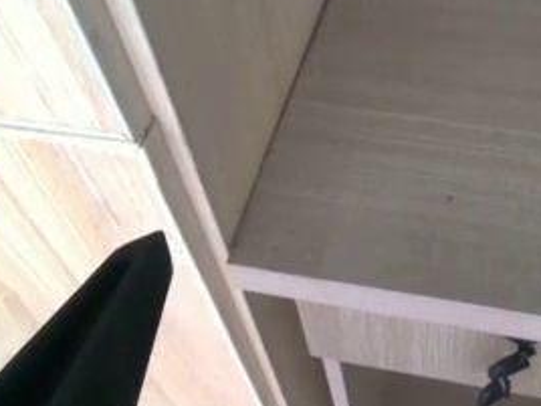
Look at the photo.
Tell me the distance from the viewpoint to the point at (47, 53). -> approximately 26.7cm
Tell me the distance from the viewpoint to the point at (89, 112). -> approximately 28.8cm
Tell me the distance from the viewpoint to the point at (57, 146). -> approximately 31.2cm
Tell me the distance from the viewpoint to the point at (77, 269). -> approximately 41.1cm
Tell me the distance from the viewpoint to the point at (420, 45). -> approximately 47.1cm
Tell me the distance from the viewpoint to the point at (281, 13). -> approximately 42.2cm
